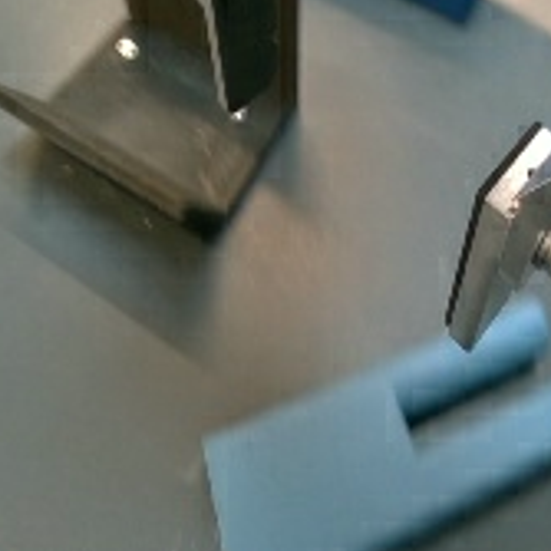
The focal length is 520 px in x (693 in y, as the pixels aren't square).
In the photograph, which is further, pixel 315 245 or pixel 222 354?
pixel 315 245

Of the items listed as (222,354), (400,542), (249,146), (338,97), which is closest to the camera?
(400,542)

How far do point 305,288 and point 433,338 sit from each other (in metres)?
0.063

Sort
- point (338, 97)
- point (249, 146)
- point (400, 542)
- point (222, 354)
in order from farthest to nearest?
point (338, 97) → point (249, 146) → point (222, 354) → point (400, 542)

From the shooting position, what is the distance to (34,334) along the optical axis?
0.242 m

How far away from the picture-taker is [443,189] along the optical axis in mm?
272

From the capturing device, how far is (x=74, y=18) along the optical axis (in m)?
0.342

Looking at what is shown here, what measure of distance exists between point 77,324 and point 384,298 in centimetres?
14.2

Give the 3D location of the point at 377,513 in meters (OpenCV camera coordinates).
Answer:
(0.037, 0.064, 0.182)

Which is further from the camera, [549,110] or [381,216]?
[549,110]

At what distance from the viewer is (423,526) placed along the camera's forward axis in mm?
183

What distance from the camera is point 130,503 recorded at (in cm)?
20.7

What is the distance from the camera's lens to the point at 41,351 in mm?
238

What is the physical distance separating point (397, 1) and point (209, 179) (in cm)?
17.4

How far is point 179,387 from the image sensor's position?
22.8cm

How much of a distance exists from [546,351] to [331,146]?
5.42 inches

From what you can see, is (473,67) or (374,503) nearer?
(374,503)

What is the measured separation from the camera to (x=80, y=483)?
0.211 meters

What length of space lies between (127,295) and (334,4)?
20.5 centimetres

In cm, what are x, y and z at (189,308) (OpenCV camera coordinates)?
(-3.9, 1.2, 24.5)

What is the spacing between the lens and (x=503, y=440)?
191mm

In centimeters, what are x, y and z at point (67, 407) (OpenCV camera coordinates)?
(-8.7, 4.2, 22.5)
